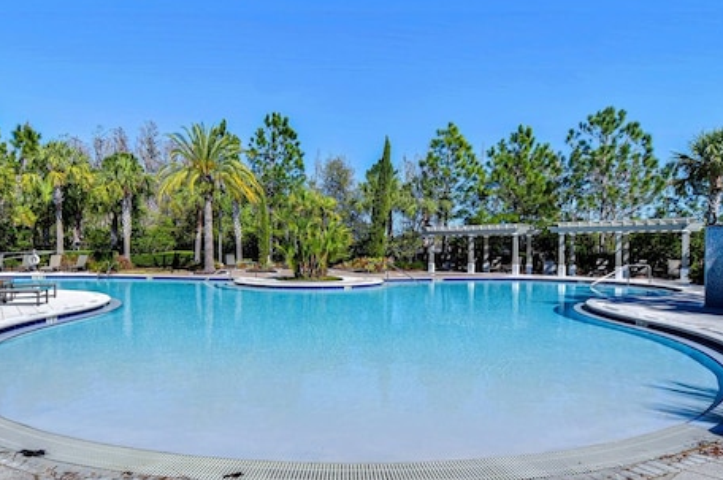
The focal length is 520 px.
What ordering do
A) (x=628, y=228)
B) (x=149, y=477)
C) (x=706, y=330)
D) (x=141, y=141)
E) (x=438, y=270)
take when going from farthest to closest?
(x=141, y=141), (x=438, y=270), (x=628, y=228), (x=706, y=330), (x=149, y=477)

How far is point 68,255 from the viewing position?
2376 centimetres

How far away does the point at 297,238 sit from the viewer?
18.6 metres

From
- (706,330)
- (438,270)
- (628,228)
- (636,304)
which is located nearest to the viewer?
(706,330)

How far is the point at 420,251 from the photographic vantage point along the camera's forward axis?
29.1m

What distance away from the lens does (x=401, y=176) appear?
116 feet

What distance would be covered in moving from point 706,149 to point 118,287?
2088cm

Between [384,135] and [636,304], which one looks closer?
[636,304]

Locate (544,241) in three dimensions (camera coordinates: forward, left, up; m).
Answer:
(25.85, -8.92, -0.07)

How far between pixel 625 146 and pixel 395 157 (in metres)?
12.7

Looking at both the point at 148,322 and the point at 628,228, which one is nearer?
the point at 148,322

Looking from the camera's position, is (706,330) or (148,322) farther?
(148,322)

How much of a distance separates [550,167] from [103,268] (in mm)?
23102

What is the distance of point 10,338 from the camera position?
8.14 metres

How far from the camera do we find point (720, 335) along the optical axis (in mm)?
8227

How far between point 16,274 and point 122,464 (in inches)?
843

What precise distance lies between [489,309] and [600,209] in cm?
1889

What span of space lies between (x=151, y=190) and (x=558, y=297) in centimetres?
2138

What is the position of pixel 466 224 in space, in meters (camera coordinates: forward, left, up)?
(30.14, -6.02, 0.92)

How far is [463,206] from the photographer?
30.2 m

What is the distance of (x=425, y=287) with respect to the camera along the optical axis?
19.1 metres

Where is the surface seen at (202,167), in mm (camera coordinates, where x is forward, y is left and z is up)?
(22406, 6991, 3199)

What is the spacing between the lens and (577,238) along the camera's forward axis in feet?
87.9
